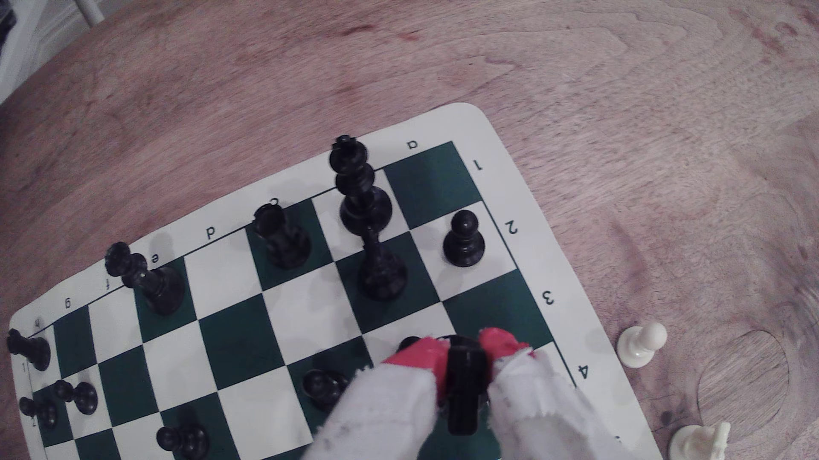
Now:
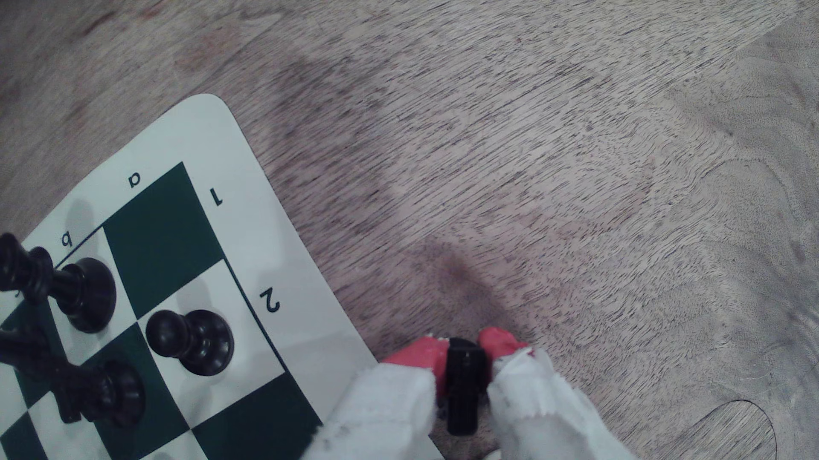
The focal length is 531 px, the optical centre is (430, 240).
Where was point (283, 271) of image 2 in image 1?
[521, 212]
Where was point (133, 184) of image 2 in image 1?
[411, 147]
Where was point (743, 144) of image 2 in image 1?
[772, 185]
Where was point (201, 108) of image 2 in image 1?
[464, 111]
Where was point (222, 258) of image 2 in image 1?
[480, 200]
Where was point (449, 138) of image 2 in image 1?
[615, 158]
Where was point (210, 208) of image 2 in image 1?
[473, 170]
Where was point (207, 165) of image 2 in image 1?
[471, 146]
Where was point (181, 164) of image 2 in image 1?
[451, 142]
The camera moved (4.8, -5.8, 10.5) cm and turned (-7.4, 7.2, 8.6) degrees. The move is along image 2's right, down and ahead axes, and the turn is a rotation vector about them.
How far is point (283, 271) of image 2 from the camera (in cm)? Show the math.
In image 1: (521, 212)
Lens distortion: small
Without the rotation = (521, 212) rotated by (7.4, -7.2, -8.6) degrees = (444, 135)
Parallax in x = 444 − 283 = 161 px
Pixels from centre = 444 − 430 = 14 px
Depth = (focal length × move right − pixels from centre × move ahead) ÷ parallax = (531 × 4.8 − 14 × 10.5) ÷ 161 = (2548.8 − 147) ÷ 161 = 2401.8 ÷ 161 = 14.9 cm
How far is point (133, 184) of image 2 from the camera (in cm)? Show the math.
In image 1: (411, 147)
Lens distortion: too large to triangulate
Depth ≈ 15.0 cm
